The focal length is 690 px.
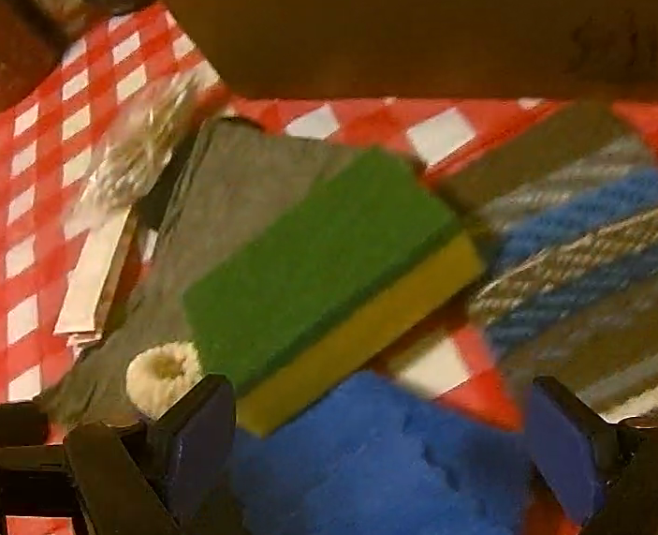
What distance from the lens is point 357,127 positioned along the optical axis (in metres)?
0.354

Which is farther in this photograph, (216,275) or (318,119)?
(318,119)

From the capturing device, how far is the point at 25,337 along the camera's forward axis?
0.395m

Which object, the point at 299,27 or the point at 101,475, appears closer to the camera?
the point at 101,475

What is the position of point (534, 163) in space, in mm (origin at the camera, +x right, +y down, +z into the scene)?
(81, -40, 264)

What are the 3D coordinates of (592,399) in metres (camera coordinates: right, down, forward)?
(0.085, 0.044, 0.214)

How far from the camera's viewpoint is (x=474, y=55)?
0.978 feet

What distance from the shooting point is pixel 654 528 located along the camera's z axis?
67 millimetres

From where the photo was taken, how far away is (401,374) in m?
0.272

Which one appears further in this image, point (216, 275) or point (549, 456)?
point (216, 275)

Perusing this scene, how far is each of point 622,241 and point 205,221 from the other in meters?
0.204

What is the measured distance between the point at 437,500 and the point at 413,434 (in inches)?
1.02

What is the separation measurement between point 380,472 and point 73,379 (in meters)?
0.191

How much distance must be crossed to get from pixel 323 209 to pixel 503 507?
0.431ft

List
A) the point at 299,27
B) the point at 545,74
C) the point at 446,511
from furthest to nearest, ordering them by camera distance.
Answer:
the point at 299,27
the point at 545,74
the point at 446,511

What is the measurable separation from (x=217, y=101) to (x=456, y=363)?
244 millimetres

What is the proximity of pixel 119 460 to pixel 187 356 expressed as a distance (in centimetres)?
19.9

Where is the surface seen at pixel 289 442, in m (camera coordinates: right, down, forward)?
(-0.015, 0.065, 0.253)

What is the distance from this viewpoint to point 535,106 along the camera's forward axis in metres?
0.308

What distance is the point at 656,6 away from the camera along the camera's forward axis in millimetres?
228

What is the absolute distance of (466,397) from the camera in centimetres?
25.4

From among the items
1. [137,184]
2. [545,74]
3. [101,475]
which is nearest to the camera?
[101,475]

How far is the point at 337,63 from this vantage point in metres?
0.343
